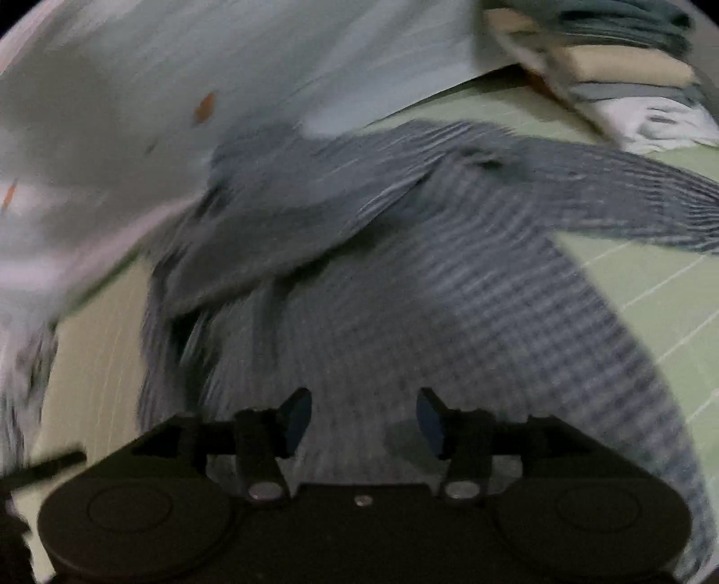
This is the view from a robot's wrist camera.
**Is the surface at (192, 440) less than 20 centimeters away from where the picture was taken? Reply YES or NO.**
YES

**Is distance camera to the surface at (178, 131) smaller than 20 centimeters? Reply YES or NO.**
NO

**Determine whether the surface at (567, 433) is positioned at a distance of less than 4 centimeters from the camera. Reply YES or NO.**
NO

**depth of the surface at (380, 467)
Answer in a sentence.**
Seen from the camera, the surface at (380, 467) lies at a depth of 16.6 centimeters.

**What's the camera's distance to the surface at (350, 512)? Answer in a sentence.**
The surface at (350, 512) appears at a camera distance of 5.0 centimeters.

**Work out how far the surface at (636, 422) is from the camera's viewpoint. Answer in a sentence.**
The surface at (636, 422) has a depth from the camera of 13.1 centimeters.

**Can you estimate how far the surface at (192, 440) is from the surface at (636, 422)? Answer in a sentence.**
Between the surface at (636, 422) and the surface at (192, 440), the distance is 20.2 centimeters.

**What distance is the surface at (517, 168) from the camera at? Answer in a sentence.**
The surface at (517, 168) is at a depth of 27.2 centimeters.

